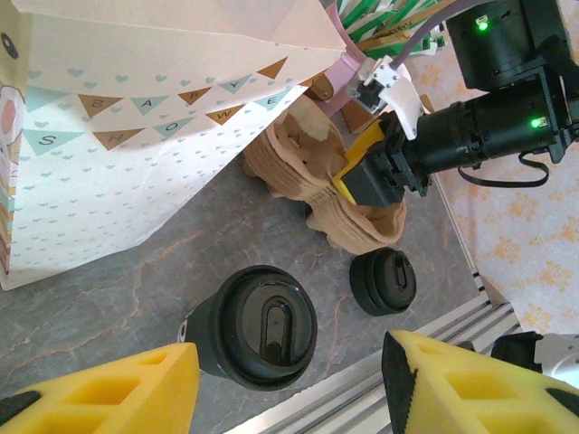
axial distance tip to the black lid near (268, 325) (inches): 4.8
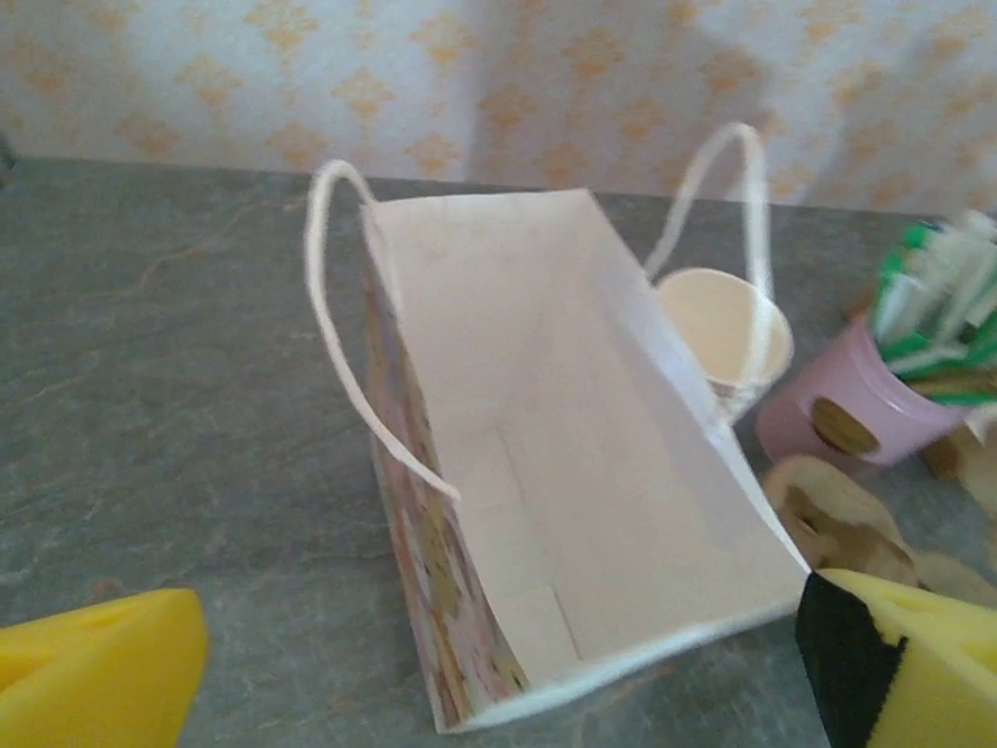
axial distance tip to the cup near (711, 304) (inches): 11.5
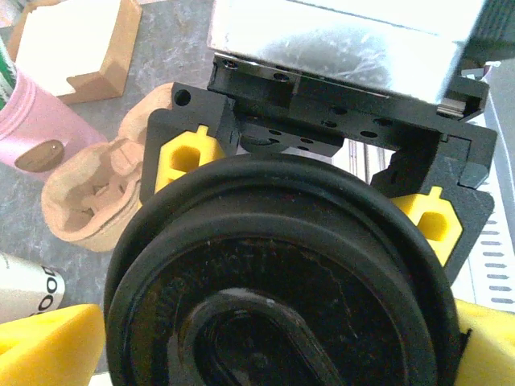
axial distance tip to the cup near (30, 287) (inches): 7.7
